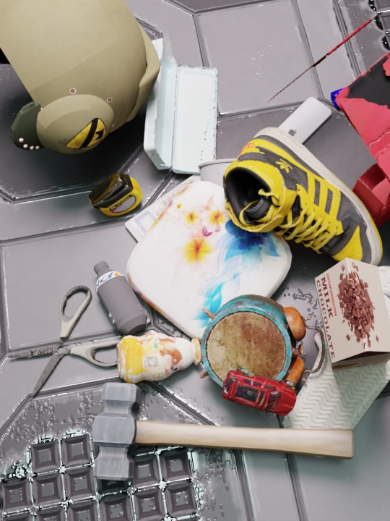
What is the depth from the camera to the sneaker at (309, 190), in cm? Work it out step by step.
Opposite edges: (246, 144), (376, 265)
Real size across the view ≈ 22.9 cm
Size in pixels = √((376 − 246)² + (265 − 144)²) = 178 px
Focal length ≈ 660 px
Distance = focal length × real size ÷ size in pixels = 660 × 22.9 ÷ 178 = 84.9 cm
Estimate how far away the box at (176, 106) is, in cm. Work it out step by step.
Opposite edges: (165, 41), (156, 168)
Real size across the view ≈ 19.1 cm
Size in pixels = √((165 − 156)² + (168 − 41)²) = 127 px
Distance = focal length × real size ÷ size in pixels = 660 × 19.1 ÷ 127 = 99.3 cm
